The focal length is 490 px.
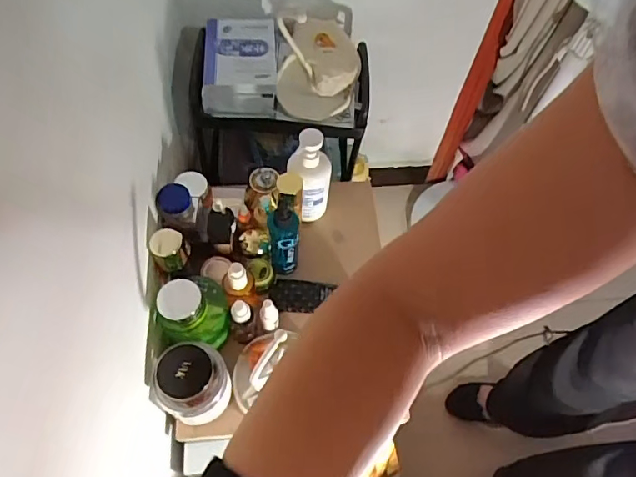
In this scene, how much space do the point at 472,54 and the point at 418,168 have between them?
387mm

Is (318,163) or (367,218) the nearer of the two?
(318,163)

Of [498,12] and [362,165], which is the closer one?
[498,12]

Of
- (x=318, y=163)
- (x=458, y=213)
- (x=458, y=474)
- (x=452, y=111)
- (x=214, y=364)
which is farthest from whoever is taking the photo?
(x=452, y=111)

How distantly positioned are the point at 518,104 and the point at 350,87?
414 mm

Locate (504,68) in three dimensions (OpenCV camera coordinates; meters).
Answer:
(0.390, -0.354, 1.028)

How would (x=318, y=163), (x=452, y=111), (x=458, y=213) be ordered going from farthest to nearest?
(x=452, y=111) → (x=318, y=163) → (x=458, y=213)

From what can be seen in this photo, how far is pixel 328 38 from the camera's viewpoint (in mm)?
898

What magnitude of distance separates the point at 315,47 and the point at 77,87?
0.428 m

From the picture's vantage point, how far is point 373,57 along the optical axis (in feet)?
3.194

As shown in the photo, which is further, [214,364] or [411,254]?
[214,364]

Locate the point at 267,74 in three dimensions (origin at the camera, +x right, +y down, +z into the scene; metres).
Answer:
(-0.087, -0.279, 0.839)

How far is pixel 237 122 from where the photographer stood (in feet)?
2.928

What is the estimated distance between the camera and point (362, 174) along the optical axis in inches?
50.45

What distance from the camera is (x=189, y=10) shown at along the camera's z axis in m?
0.993

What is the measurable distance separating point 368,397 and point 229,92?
0.685m

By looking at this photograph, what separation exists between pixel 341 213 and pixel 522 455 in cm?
71.7

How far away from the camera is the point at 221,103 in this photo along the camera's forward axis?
33.56 inches

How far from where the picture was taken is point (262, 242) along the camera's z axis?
83.1 centimetres

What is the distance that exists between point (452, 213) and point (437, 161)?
1.152 meters

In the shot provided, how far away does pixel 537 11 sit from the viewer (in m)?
0.875

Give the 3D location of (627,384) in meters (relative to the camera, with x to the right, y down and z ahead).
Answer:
(0.468, 0.220, 0.745)

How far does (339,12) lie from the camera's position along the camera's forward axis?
3.091ft
